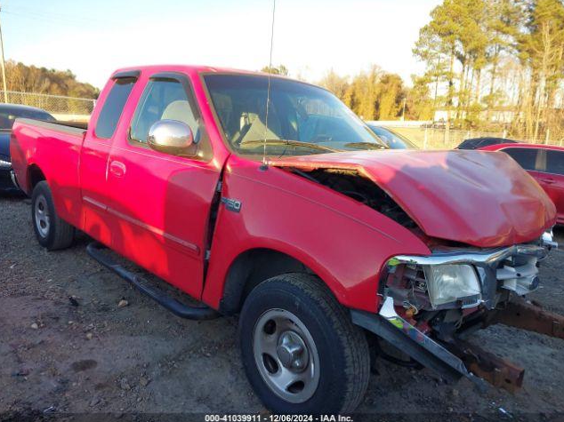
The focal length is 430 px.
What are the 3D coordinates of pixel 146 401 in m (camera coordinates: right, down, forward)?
(-0.82, 1.14, 2.61)

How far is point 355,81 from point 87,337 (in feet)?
204

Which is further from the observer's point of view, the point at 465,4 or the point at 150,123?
the point at 465,4

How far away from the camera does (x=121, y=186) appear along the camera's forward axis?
3.47 meters

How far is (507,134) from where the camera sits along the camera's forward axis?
32.4 m

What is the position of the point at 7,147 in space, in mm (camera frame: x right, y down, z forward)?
(-4771, -1098, 7552)

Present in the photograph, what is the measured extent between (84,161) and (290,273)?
8.37ft

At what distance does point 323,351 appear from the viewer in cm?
215

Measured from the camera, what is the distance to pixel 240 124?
3085 millimetres

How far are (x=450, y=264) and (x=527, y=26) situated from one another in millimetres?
37602

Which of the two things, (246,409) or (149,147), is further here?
(149,147)

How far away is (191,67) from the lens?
3.34 m

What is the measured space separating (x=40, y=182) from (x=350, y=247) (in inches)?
170

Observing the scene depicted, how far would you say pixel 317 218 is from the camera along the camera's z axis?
2209mm

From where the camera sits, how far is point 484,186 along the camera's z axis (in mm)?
2350

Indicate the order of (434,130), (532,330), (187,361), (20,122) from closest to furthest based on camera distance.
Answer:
(532,330)
(187,361)
(20,122)
(434,130)

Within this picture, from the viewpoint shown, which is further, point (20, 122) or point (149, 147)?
point (20, 122)

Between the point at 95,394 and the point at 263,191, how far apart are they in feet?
5.30

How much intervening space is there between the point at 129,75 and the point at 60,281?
210 cm

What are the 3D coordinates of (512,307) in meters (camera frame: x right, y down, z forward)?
(1.39, 0.58, 2.61)

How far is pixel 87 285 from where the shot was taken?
13.8 ft

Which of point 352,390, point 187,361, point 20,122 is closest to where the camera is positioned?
point 352,390

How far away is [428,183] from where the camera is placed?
7.14 feet
